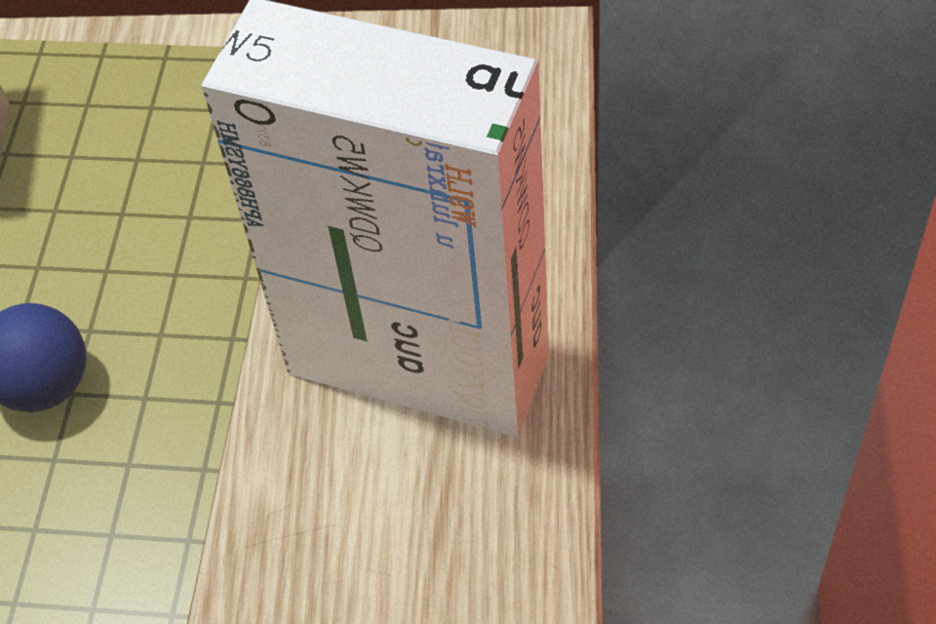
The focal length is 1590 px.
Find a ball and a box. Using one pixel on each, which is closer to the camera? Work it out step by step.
Ball: pixel (38, 357), depth ≈ 56.1 cm
Box: pixel (390, 208), depth ≈ 47.7 cm
Comparison: 47.7 < 56.1
Closer to the camera: box
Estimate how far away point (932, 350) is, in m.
0.818
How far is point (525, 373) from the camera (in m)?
0.554
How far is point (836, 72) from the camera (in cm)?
150.2
